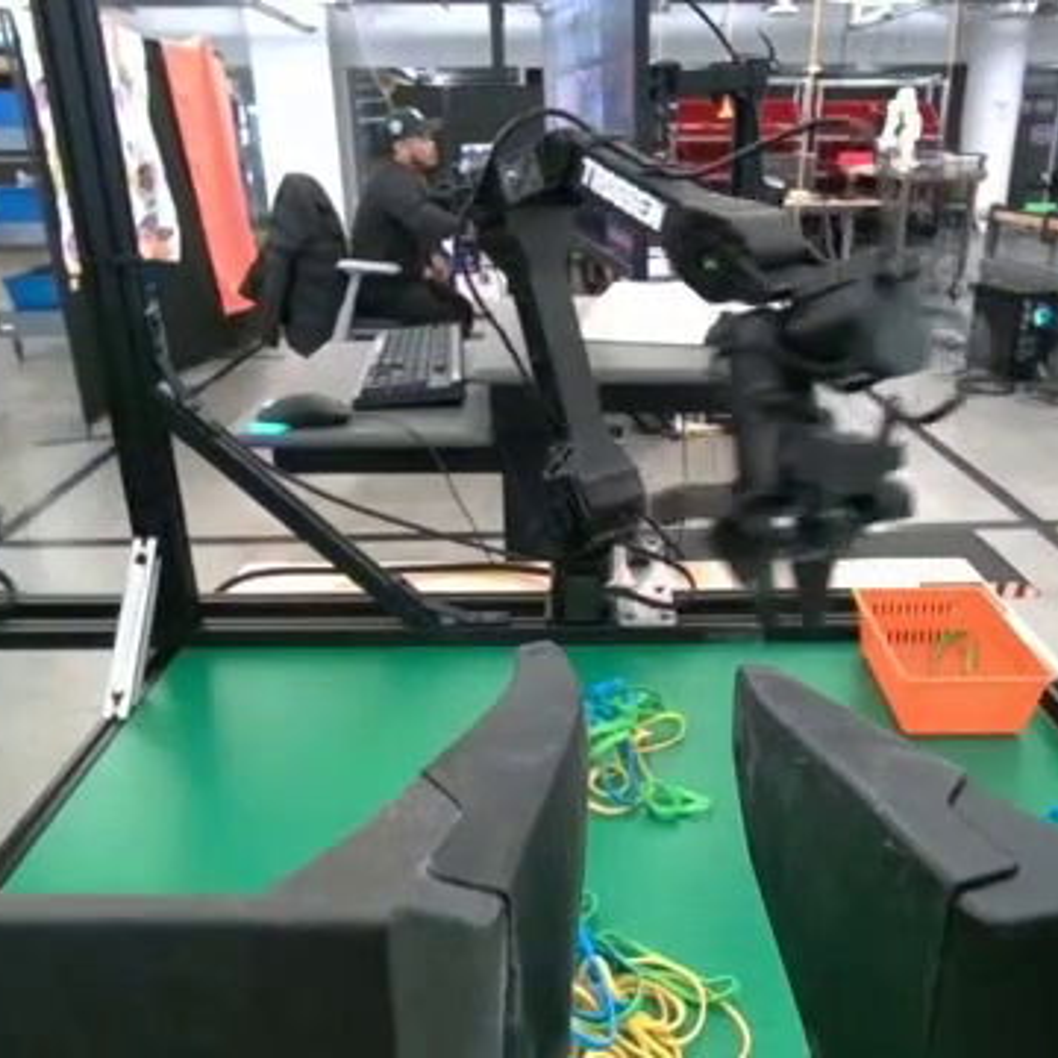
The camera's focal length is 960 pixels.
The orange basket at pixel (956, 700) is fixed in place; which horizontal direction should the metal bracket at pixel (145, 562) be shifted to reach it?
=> right
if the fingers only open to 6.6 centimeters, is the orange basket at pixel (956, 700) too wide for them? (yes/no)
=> yes
